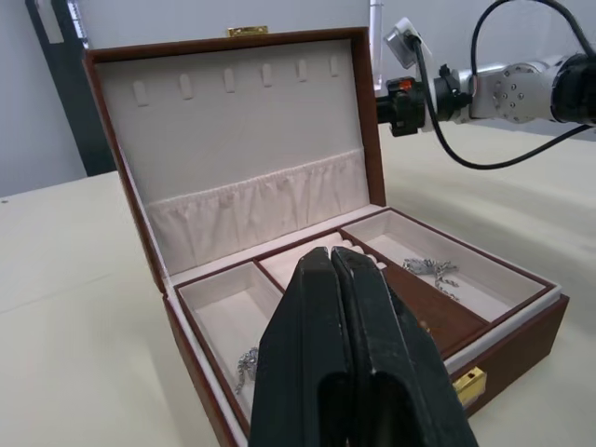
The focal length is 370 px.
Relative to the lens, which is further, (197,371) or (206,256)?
(206,256)

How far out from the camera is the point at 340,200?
0.361m

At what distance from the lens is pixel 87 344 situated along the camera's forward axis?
1.005 feet

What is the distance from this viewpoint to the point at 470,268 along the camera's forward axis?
0.281 metres

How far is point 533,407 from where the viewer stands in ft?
0.744

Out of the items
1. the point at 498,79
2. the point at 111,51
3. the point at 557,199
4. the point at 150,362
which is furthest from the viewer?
the point at 557,199

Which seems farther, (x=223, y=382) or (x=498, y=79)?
(x=498, y=79)

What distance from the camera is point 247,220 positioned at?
31.7 cm

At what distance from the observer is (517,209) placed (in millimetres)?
456

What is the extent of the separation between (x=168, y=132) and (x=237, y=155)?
0.188ft

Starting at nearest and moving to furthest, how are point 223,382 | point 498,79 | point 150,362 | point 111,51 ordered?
point 223,382, point 111,51, point 150,362, point 498,79

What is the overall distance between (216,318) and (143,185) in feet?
0.370

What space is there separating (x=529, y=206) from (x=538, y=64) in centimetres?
19.4

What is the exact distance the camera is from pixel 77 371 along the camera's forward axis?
28.0 centimetres

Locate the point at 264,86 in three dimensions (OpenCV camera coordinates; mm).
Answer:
(-28, -112, 304)

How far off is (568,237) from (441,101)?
19.8 cm

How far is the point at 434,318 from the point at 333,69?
227 mm

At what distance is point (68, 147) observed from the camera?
77.4cm

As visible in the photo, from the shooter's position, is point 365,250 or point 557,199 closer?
point 365,250

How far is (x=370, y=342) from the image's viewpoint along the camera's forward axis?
0.061 metres

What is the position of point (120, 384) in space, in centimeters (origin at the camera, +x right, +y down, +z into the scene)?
(-12.9, 11.9, 26.7)

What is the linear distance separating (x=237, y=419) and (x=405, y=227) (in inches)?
8.76

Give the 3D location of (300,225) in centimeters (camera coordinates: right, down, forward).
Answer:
(0.2, 0.4, 34.4)
